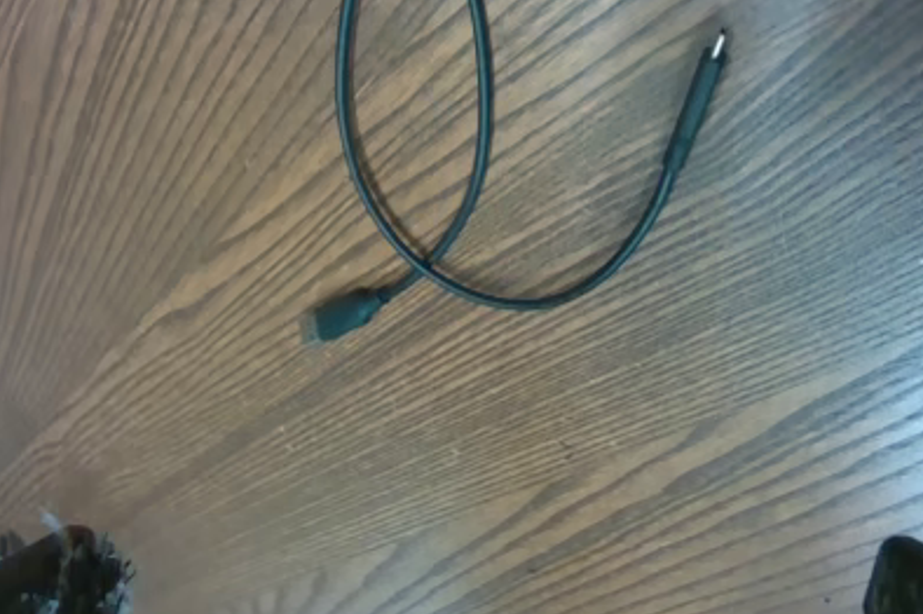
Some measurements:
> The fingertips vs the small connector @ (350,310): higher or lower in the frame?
lower
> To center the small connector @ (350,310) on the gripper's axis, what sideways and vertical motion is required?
left 0.063 m, down 0.064 m
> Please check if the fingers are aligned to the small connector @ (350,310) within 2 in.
no
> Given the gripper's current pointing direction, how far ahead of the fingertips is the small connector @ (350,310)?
approximately 0.209 m
